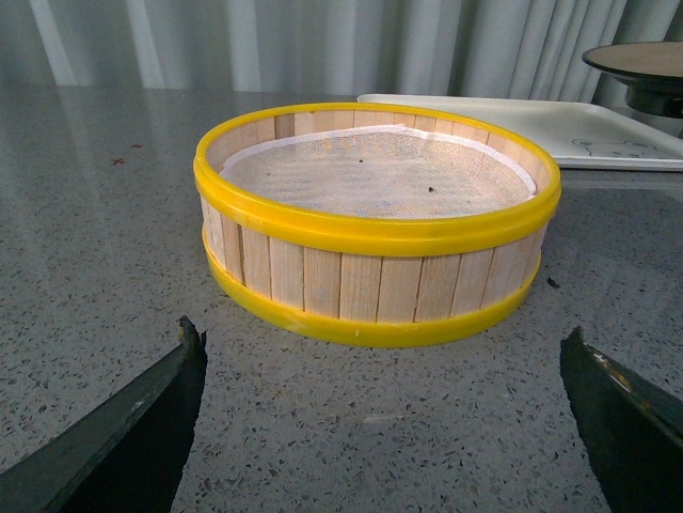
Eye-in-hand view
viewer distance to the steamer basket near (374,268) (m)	0.186
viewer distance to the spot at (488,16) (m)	0.656
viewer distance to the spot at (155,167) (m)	0.399
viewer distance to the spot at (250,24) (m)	0.652
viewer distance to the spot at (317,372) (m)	0.194
